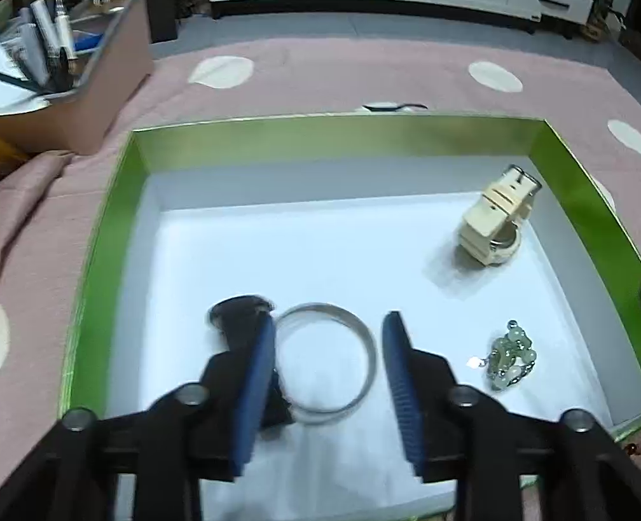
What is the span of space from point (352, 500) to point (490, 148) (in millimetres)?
234

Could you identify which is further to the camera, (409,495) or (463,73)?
(463,73)

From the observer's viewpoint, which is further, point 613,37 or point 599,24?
point 613,37

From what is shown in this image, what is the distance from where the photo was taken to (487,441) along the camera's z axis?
66mm

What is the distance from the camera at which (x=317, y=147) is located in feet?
0.759

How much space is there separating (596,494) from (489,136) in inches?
9.32

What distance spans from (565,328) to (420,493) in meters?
0.139

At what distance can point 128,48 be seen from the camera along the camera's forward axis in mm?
317

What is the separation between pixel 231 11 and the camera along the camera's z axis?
1476 millimetres

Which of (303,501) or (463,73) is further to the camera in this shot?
(463,73)

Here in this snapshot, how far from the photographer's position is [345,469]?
173mm

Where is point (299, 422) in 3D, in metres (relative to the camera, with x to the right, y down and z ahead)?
(-0.011, 0.082, 0.186)

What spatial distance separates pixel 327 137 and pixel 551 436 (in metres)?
0.199

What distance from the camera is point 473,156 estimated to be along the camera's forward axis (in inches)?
9.87

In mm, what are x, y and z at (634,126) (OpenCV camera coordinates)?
(427, -169, 378)

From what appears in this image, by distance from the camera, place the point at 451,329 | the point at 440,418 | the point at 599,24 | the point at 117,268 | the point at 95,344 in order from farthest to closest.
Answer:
the point at 599,24, the point at 451,329, the point at 117,268, the point at 95,344, the point at 440,418

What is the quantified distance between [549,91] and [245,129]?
0.404 meters

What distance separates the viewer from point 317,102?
348 mm

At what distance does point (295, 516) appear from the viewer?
0.159 metres

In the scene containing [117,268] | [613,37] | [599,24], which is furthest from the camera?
[613,37]

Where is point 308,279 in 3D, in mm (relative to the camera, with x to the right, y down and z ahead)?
(-7, 11, 235)

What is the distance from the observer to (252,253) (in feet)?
0.798

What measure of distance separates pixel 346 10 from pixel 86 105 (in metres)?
1.659
